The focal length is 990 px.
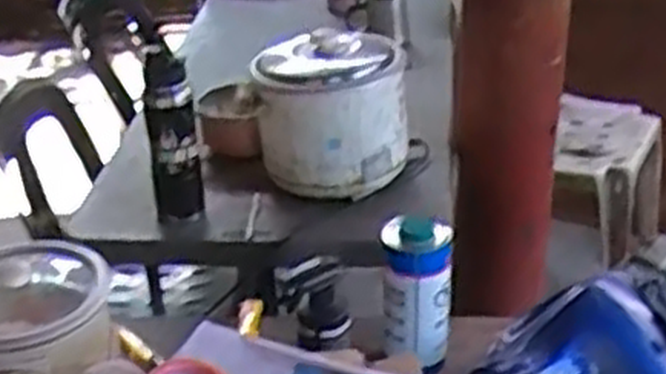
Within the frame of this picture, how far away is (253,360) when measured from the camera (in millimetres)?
1058

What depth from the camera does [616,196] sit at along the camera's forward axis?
88.89 inches

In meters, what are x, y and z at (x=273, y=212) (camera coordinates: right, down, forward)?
(-0.092, 0.039, 1.544)

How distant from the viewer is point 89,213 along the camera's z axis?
69.08 inches

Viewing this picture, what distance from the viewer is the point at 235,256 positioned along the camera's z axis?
1.481 metres

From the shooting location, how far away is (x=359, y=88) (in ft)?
4.817

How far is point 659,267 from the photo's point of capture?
136.8cm

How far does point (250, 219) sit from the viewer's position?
1470 mm

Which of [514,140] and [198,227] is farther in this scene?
[514,140]

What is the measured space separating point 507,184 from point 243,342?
71.9cm

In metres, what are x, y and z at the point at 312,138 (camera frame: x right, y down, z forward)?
(-0.031, -0.071, 1.463)

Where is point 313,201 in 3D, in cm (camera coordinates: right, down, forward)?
(-3.0, 2.2, 152.1)

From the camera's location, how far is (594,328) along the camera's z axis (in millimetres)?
1263

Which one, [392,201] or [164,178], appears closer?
[164,178]

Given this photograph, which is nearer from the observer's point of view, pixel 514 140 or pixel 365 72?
pixel 365 72

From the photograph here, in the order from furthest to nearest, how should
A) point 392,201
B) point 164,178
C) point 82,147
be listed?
point 82,147
point 392,201
point 164,178

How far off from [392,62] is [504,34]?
0.190m

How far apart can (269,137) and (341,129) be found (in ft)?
0.471

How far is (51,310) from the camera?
1.190 metres

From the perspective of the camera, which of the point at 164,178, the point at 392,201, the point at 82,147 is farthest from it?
the point at 82,147

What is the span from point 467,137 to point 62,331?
2.639 ft

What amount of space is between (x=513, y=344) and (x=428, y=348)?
11.4 cm

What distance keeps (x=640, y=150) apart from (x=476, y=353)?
3.610 ft
